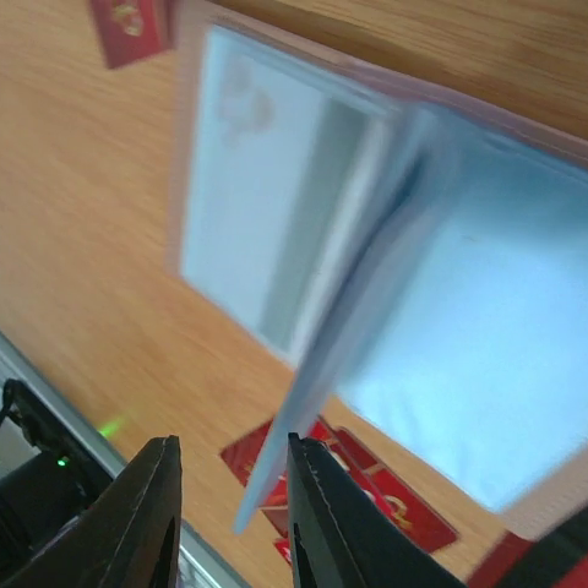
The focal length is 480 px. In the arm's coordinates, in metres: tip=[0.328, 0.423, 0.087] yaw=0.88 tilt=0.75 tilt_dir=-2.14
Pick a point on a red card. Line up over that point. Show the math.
Red card: at (134, 31)
Spot straight below the gripper: (387, 327)
Offset right in the image ≈ -0.109 m
Offset up in the image ≈ 0.071 m
Image right, in the arm's axes = (cos(yaw), sin(yaw)) = (cos(0.88), sin(0.88)) = (0.637, 0.771)
Image up, in the arm's axes = (-sin(yaw), cos(yaw)) = (-0.771, 0.637)
Move = offset right × image right + offset up × image up = -0.109 × (0.637, 0.771) + 0.071 × (-0.771, 0.637) = (-0.124, -0.039) m
New position = tip + move = (0.328, 0.423) + (-0.124, -0.039) = (0.204, 0.384) m
Distance to move = √((-0.124)² + (-0.039)²) = 0.130 m
Lined up before moving (within 0.02 m)? 0.130 ≥ 0.02, so no
